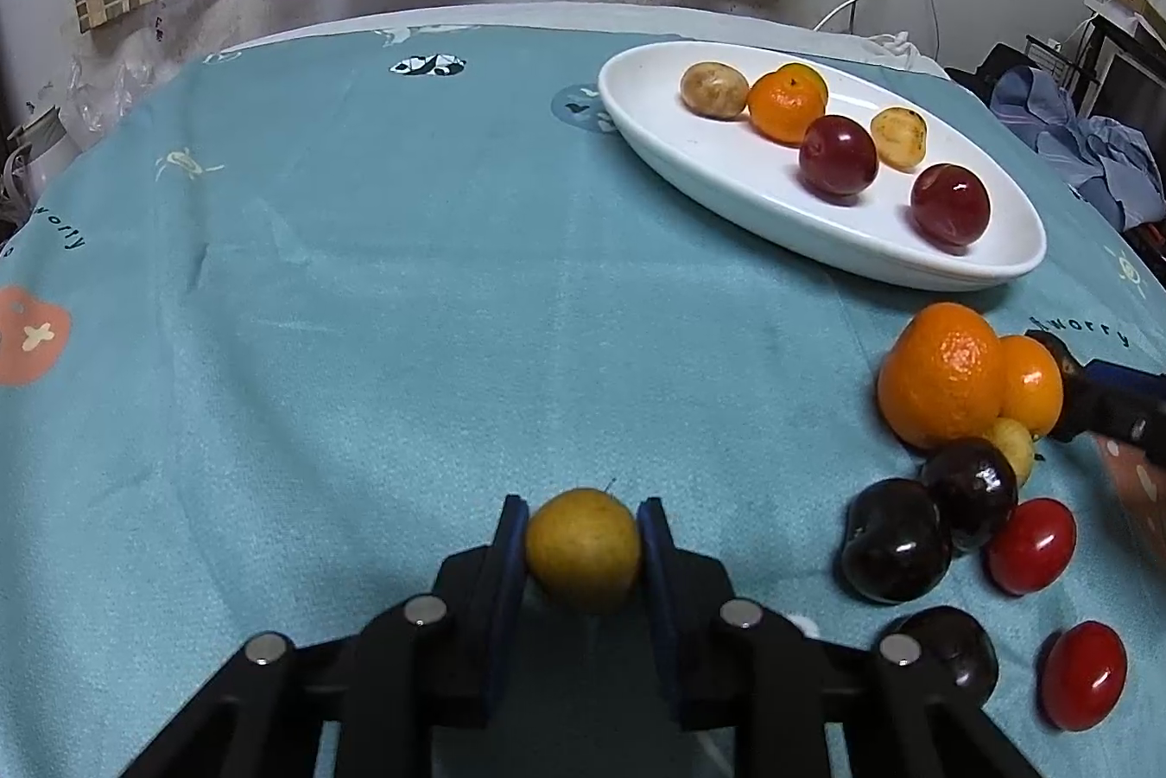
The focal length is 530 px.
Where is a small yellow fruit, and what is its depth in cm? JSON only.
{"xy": [582, 561], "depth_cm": 9.8}
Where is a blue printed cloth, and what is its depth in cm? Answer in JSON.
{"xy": [321, 304], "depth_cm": 16.8}
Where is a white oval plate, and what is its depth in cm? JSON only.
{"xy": [752, 200], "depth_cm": 17.0}
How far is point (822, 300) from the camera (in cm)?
18.4
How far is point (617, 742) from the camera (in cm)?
9.4
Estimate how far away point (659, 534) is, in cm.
10.1
